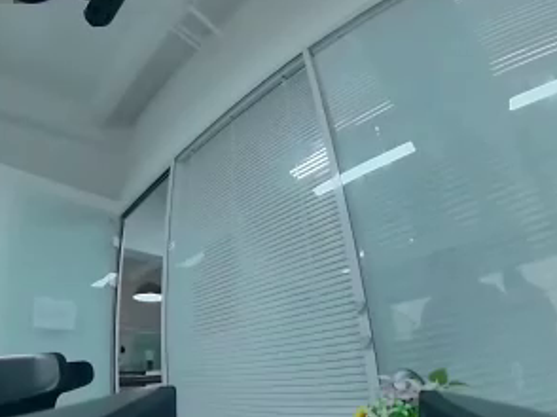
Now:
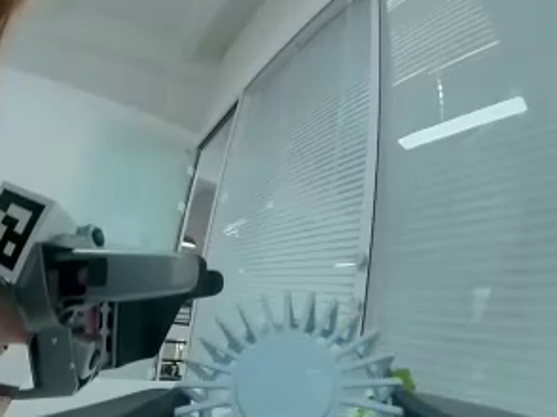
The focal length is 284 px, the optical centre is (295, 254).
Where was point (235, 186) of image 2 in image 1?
[181, 249]
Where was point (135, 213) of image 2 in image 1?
[61, 285]
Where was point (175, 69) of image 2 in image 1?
[86, 133]
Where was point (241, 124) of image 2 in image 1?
[177, 191]
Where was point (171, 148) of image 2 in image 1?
[92, 217]
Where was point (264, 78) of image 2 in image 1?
[199, 147]
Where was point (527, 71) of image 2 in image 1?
[451, 152]
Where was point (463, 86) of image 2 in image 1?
[405, 164]
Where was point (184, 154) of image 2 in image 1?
[108, 223]
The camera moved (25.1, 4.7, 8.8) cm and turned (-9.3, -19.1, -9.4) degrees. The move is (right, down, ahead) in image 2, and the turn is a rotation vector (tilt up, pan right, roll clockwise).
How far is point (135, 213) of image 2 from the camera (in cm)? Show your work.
Same point in image 1: (61, 285)
Lens distortion: too large to triangulate
Depth: about 209.9 cm
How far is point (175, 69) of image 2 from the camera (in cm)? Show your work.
Same point in image 1: (86, 133)
Lens distortion: too large to triangulate
Depth: about 248.3 cm
